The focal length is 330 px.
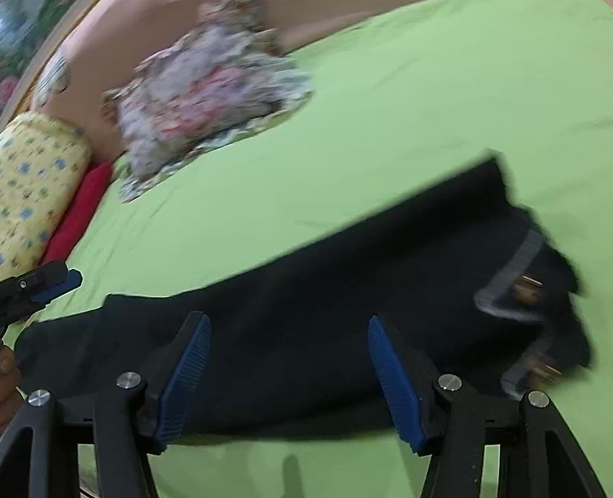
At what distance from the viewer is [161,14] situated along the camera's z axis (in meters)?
0.465

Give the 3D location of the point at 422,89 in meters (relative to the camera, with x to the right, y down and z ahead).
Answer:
(0.141, -0.186, 0.334)

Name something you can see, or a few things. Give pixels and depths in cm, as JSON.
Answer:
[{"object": "dark navy cloth pants", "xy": [317, 298], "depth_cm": 19.8}, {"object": "yellow printed bolster", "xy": [23, 182], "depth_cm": 56.4}, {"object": "light green cotton sheet", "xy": [529, 107], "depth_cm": 23.4}]

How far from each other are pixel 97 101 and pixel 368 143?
2.251ft

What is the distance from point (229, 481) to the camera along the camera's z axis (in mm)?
171

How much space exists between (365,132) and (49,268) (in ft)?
1.093

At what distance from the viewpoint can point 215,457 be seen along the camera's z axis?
187 millimetres

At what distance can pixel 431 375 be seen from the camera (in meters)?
0.082

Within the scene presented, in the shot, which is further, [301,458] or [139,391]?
[301,458]

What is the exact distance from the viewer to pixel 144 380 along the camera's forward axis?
7.3 centimetres

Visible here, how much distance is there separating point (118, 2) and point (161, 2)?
0.124 m

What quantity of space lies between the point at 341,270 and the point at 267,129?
364 mm

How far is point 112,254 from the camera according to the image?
1.606ft

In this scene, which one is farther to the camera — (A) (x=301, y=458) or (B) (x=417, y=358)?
(A) (x=301, y=458)

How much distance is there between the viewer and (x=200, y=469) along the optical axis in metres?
0.186

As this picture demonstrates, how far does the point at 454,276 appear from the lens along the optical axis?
6.19 inches

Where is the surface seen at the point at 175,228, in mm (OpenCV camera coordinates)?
(-185, -28, 433)

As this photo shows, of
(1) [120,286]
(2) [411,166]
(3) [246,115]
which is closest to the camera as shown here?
(2) [411,166]
